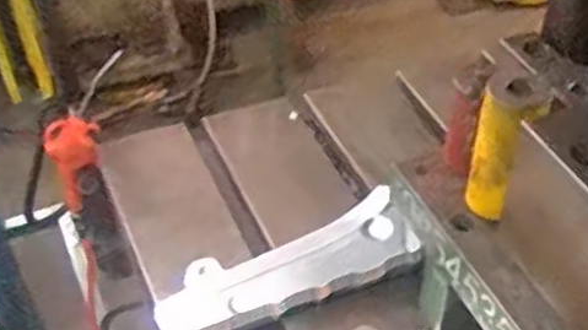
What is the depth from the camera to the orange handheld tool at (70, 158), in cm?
97.9
